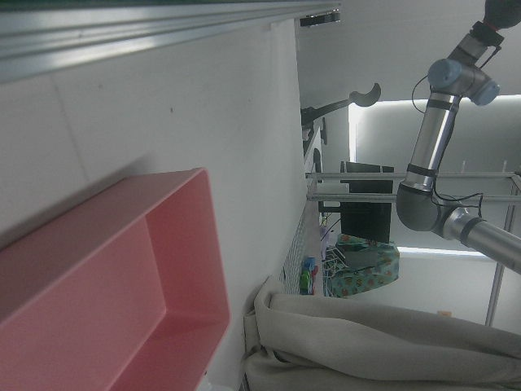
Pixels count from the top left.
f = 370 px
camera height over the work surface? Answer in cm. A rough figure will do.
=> It's 30 centimetres up.
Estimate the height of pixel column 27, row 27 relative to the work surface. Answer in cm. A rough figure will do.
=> It's 18 centimetres up.
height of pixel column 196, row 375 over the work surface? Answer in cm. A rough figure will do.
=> It's 10 centimetres up.
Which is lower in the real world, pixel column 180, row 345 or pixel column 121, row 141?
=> It's pixel column 121, row 141.
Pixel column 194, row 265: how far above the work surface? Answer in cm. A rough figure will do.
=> Its height is 6 centimetres.
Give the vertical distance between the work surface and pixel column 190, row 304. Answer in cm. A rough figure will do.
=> Its height is 4 centimetres.
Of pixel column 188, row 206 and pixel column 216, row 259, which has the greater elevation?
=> Pixel column 216, row 259 is higher.
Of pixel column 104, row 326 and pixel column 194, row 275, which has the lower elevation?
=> It's pixel column 104, row 326.
